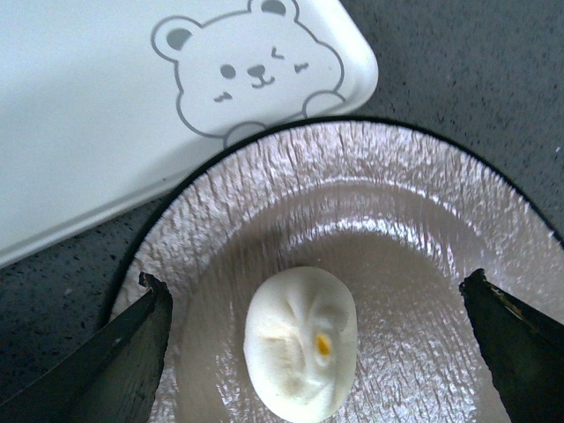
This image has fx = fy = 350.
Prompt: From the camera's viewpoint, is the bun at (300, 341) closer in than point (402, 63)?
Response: Yep.

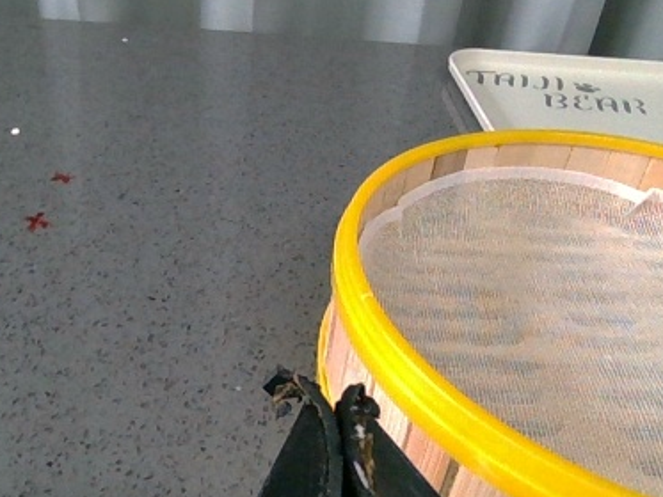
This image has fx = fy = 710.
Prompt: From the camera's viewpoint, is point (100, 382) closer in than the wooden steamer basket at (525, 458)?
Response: Nope.

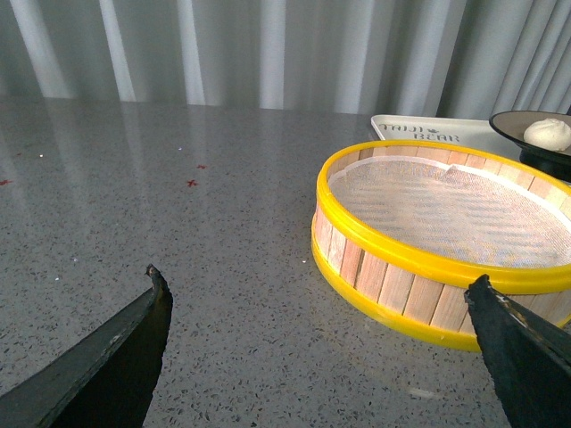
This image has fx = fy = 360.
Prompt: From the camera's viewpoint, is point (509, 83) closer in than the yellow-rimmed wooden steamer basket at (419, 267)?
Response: Nope.

